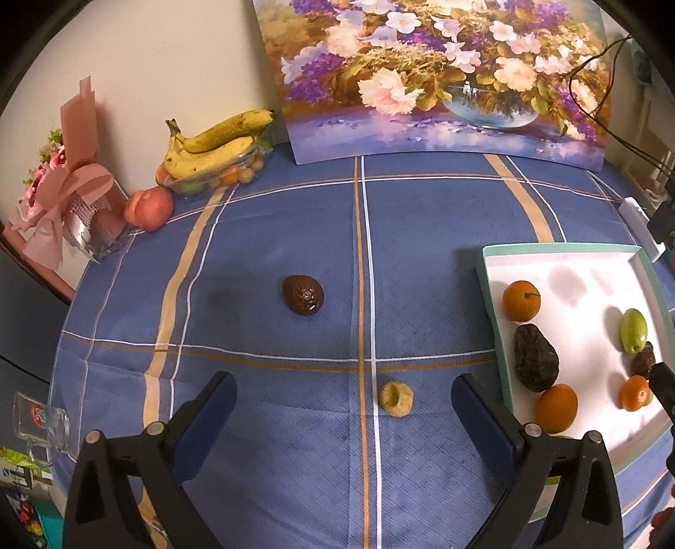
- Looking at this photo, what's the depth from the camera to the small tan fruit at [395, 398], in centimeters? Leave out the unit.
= 16
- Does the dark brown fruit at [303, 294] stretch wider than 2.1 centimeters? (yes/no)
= Yes
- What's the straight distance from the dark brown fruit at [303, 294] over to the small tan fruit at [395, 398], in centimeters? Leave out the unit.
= 11
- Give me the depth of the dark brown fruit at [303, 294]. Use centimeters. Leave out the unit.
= 21
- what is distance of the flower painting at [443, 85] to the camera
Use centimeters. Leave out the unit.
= 24
